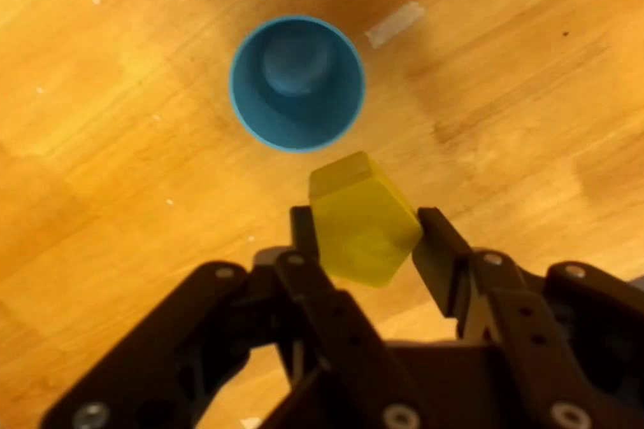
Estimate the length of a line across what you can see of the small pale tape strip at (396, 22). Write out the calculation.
Physical span ≈ 4.5 cm
Opposite edges: (368, 41), (421, 6)
Apparent span = √((421 - 368)² + (41 - 6)²) = 64 px
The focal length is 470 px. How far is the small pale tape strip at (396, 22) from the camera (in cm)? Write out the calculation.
Distance = focal length × physical span / apparent span = 470 × 4.5 / 64 = 33.0 cm
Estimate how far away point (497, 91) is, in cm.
36.6
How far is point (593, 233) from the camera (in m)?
0.421
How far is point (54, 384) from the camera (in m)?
0.559
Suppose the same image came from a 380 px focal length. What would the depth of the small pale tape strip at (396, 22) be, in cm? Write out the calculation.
Distance = focal length × physical span / apparent span = 380 × 4.5 / 64 = 26.7 cm
